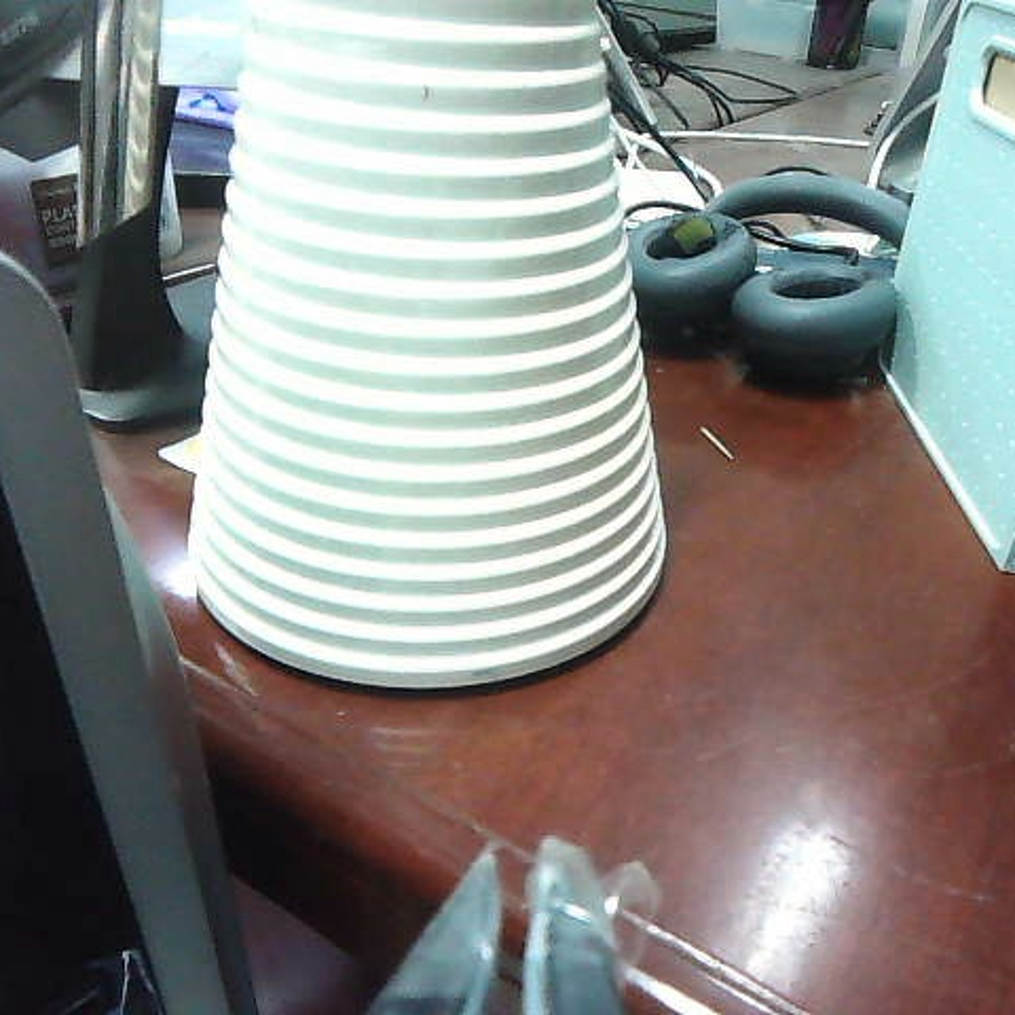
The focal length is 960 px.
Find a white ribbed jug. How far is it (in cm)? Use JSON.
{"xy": [432, 341], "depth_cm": 25.7}
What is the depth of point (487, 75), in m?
0.23
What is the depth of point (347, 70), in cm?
23.0
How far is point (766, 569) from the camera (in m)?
0.36
